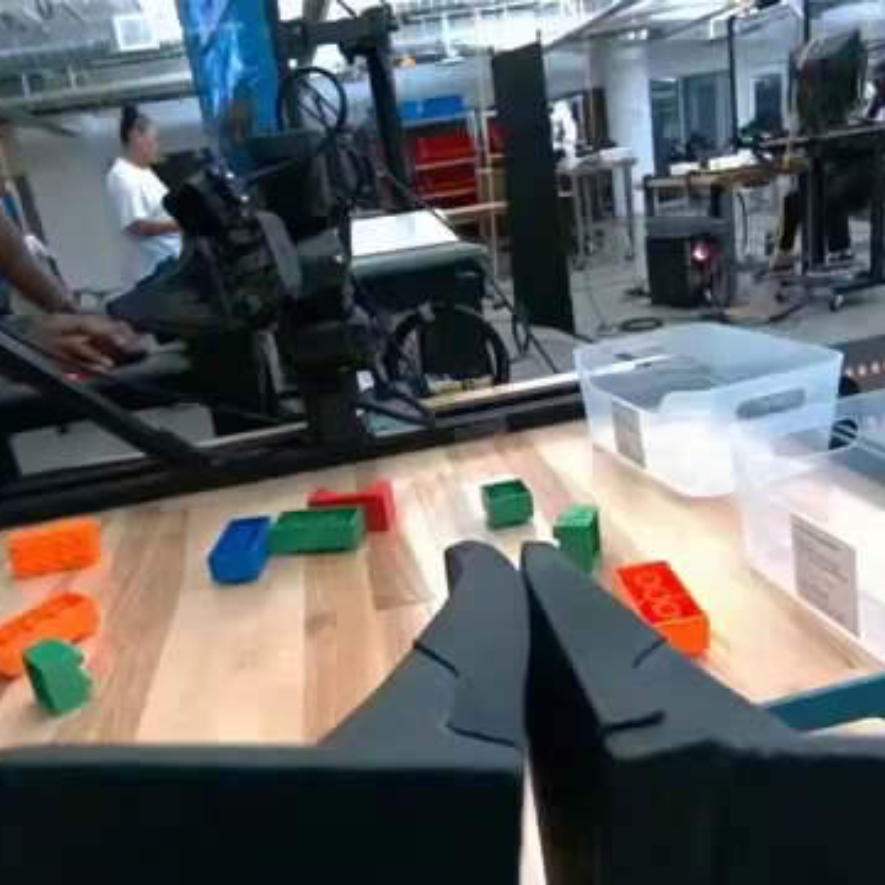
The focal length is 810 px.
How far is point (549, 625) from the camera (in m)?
0.080
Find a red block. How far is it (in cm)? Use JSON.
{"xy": [374, 500], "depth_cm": 60.2}
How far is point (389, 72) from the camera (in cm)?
150.9
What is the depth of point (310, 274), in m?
0.652
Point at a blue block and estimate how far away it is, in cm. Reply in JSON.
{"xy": [237, 556], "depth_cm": 54.6}
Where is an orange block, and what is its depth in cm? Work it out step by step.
Pixel: (47, 549)
Opposite edges: (8, 556), (100, 538)
Apparent size = sqrt((100 - 8)**2 + (556 - 538)**2) = 94 px
Actual size ~ 7.1 cm
Depth = focal length * actual size / apparent size = 810 * 7.1 / 94 = 61.2 cm
